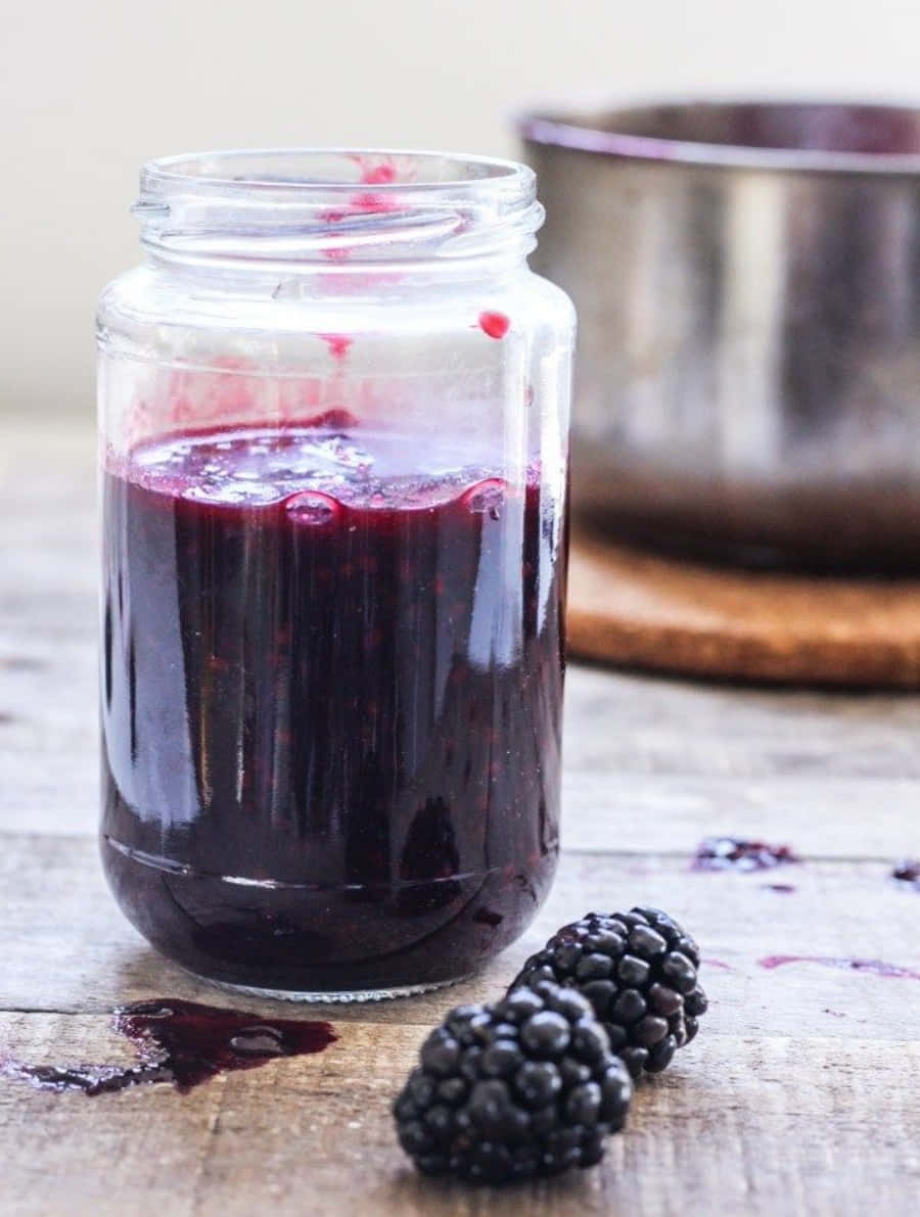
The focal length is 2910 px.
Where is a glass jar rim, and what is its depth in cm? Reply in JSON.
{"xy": [337, 205], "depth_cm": 43.6}
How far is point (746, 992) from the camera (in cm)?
46.9
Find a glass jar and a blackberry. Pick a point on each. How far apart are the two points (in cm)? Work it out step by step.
Glass jar: pixel (330, 569), depth: about 43.8 cm
Blackberry: pixel (512, 1089), depth: about 40.0 cm
Offset in the image plane: about 7.7 cm
Depth offset = 43.8 - 40.0 = 3.8 cm
Straight-line distance = sqrt(offset in the image plane^2 + depth offset^2) = sqrt(7.7^2 + 3.8^2) = 8.6 cm
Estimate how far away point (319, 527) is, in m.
0.44
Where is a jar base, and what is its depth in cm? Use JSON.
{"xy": [331, 994], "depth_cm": 45.9}
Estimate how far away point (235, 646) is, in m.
0.44
